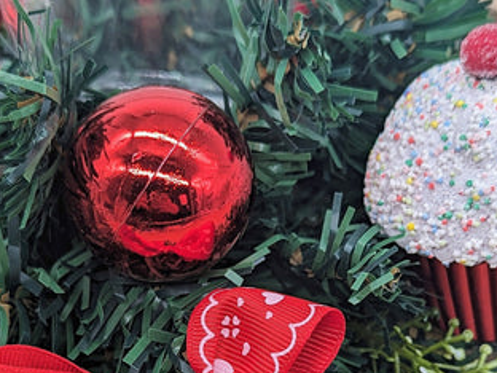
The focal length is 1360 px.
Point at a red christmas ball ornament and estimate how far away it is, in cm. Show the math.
Pixel: (160, 182)
Edges: (134, 90), (185, 278)
Size in pixels = sqrt((185 - 134)^2 + (278 - 90)^2) = 195 px
Real size: about 4.8 cm
Distance from the camera = focal length * real size / size in pixels = 1360 * 4.8 / 195 = 33.5 cm
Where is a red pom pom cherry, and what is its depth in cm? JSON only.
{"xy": [489, 51], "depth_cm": 35.6}
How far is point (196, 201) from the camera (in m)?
0.330
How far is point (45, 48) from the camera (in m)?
0.336
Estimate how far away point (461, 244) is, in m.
0.365
